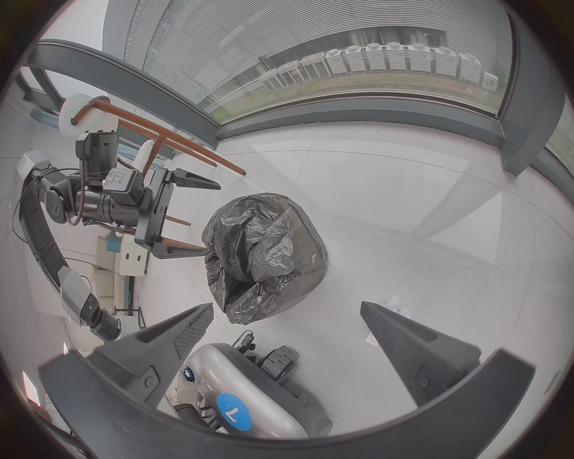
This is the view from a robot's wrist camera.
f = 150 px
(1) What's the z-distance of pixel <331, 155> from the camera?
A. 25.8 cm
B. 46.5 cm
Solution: B.
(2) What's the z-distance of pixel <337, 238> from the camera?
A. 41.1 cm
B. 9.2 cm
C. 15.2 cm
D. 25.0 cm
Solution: A.
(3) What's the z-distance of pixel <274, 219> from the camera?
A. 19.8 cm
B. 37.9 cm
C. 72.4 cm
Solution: A.
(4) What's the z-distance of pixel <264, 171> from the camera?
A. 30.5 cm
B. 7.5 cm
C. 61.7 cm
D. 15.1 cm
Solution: C.
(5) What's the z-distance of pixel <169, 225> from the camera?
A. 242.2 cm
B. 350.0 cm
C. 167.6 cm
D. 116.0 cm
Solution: D.
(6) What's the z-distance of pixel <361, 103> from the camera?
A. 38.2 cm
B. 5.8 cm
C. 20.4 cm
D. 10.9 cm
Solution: A.
